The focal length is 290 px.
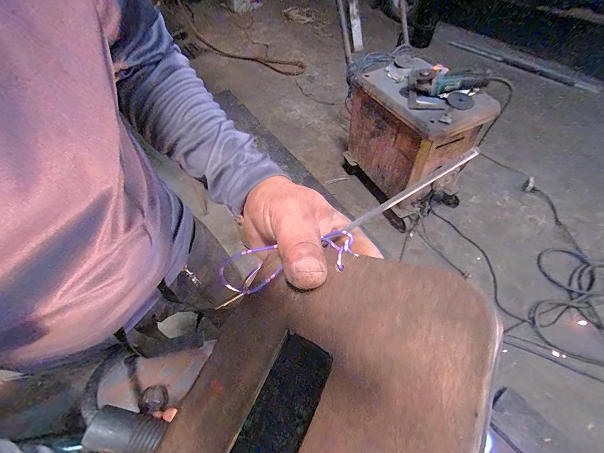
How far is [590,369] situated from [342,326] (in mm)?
1547

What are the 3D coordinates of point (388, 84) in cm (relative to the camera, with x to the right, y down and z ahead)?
(39.7, -65.4, 131.5)

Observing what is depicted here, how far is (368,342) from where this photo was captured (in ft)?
0.47

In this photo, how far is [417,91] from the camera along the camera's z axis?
49.82 inches

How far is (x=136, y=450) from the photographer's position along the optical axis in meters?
0.29

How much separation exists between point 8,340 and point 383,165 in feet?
4.96

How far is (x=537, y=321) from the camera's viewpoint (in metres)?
1.23

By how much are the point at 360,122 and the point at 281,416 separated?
156.1 cm

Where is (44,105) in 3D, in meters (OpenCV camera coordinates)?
(-0.152, -0.071, 0.168)

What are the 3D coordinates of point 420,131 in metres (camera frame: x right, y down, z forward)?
(0.478, -0.382, 1.157)

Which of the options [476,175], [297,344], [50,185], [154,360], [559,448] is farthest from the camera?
[476,175]

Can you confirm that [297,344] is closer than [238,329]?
Yes

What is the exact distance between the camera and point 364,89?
1392 millimetres

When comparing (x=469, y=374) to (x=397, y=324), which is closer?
(x=469, y=374)

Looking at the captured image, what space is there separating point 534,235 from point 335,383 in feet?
5.86

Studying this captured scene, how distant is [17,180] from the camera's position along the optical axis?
6.80 inches

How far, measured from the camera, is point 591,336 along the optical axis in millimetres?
1178

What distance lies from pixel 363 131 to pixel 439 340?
60.37 inches

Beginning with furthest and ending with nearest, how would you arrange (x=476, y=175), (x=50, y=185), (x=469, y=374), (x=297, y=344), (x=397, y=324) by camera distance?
(x=476, y=175) → (x=50, y=185) → (x=297, y=344) → (x=397, y=324) → (x=469, y=374)

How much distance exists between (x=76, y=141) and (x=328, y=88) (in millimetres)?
2585

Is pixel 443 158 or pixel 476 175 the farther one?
pixel 476 175

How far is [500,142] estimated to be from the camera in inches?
75.26

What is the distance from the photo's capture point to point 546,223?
1.51 m
